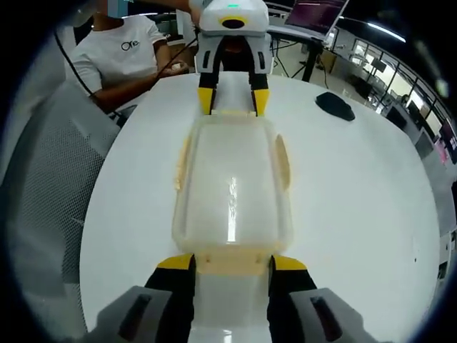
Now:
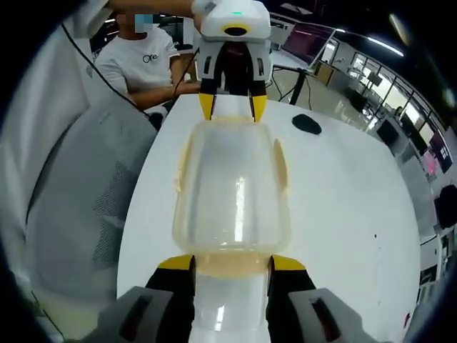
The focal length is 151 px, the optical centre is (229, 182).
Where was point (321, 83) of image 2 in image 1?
[325, 70]
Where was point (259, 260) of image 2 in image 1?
moved
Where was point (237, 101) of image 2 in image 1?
[235, 77]
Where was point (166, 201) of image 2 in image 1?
[120, 250]
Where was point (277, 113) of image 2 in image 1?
[293, 91]
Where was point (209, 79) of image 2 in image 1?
moved
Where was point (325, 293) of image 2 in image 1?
on the gripper
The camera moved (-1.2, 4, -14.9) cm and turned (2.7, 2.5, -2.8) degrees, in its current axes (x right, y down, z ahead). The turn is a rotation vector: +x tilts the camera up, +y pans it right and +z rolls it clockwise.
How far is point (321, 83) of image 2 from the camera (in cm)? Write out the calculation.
In image 1: (325, 70)
Lens distortion: too large to triangulate
Estimated depth ~ 308.2 cm
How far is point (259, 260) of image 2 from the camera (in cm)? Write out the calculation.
In image 1: it moved, so can't triangulate
Estimated depth ~ 10.9 cm
